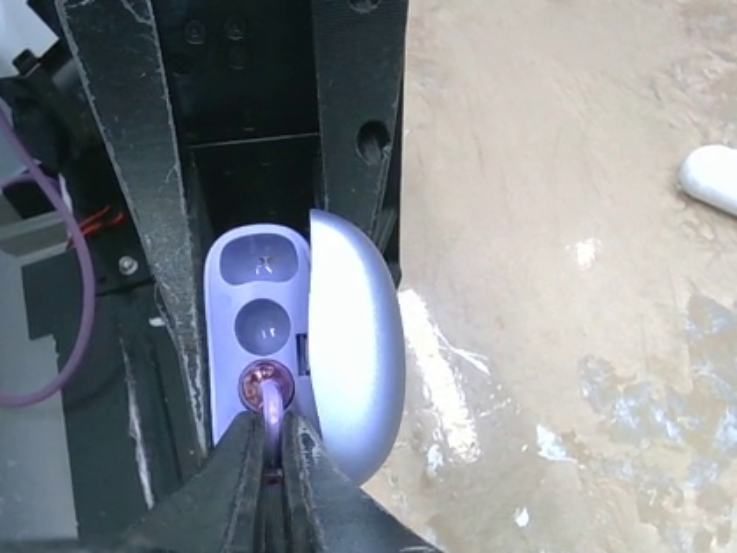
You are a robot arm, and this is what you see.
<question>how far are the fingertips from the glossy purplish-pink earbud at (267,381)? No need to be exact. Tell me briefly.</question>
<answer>That's about 17 millimetres.</answer>
